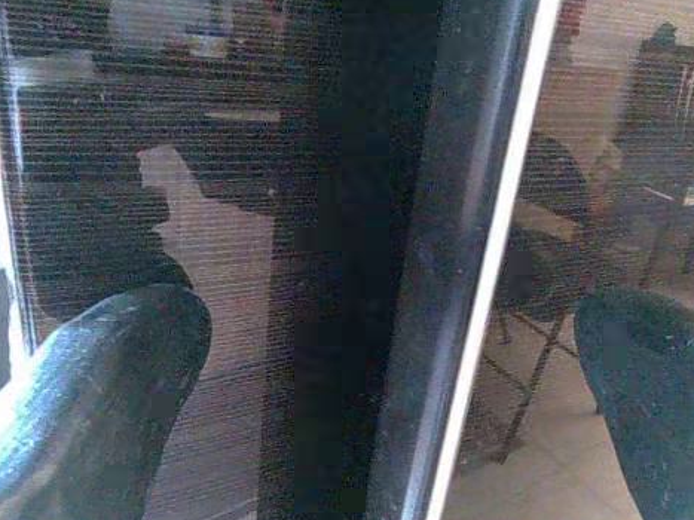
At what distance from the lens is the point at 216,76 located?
88mm

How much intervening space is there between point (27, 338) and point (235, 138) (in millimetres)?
44

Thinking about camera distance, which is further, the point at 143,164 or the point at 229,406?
the point at 229,406

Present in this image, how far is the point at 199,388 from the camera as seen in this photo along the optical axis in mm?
110

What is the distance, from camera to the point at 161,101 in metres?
0.086

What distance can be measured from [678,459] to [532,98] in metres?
0.049

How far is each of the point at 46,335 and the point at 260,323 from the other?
1.39 inches

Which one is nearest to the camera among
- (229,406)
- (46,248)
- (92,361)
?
(92,361)

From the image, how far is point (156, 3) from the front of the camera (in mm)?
82

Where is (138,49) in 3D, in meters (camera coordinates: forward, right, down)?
(0.083, -0.029, -0.029)

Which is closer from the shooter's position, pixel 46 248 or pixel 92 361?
pixel 92 361

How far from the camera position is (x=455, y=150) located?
0.090 metres

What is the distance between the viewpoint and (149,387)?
0.074 meters

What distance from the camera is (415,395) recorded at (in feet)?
0.336

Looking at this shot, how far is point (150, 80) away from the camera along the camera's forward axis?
0.085 m

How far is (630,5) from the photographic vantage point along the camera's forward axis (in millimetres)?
91

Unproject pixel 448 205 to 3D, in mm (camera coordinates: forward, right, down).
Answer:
(92, 15, -8)

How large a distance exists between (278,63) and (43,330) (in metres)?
0.055

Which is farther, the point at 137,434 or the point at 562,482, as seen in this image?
the point at 562,482

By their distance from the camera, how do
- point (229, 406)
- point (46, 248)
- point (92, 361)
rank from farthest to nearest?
point (229, 406) → point (46, 248) → point (92, 361)

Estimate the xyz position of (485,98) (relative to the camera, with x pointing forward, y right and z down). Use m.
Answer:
(0.082, 0.019, -0.022)

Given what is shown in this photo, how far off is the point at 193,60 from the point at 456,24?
3.8 centimetres

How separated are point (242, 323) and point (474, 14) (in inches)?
2.50
